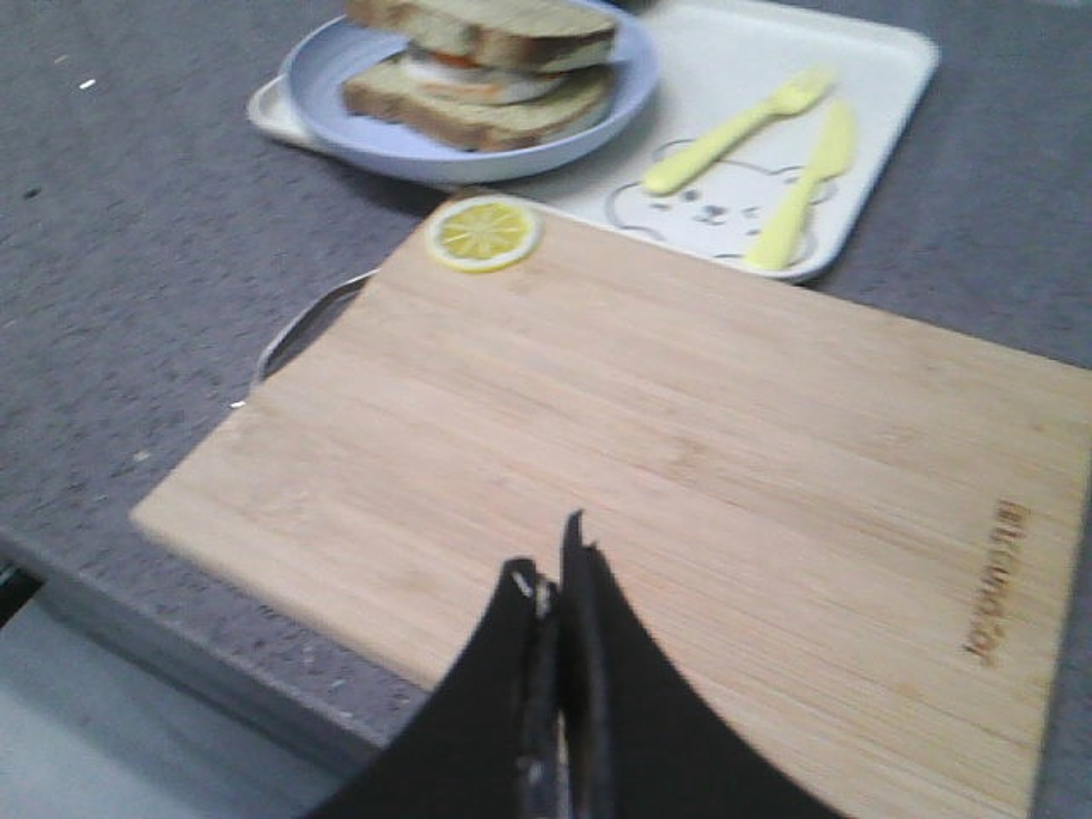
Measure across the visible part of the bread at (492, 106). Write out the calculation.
Physical size ≈ 15.6 cm
Edges: (344, 101), (604, 110)
Apparent size = √((604 - 344)² + (110 - 101)²) = 260 px
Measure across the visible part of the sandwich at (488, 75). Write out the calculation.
Physical size ≈ 15.7 cm
Edges: (354, 75), (613, 75)
Apparent size = 613 - 354 = 259 px
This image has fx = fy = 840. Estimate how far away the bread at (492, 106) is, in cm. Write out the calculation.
Depth = focal length × physical size / apparent size = 840 × 15.6 / 260 = 50.4 cm
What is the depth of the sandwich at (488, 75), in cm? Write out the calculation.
Depth = focal length × physical size / apparent size = 840 × 15.7 / 259 = 50.9 cm
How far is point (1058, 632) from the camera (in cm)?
28.4
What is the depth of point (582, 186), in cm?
48.6
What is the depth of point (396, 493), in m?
0.34
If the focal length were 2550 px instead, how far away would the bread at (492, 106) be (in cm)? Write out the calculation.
Depth = focal length × physical size / apparent size = 2550 × 15.6 / 260 = 153.0 cm
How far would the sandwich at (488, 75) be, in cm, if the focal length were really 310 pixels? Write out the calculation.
Depth = focal length × physical size / apparent size = 310 × 15.7 / 259 = 18.8 cm
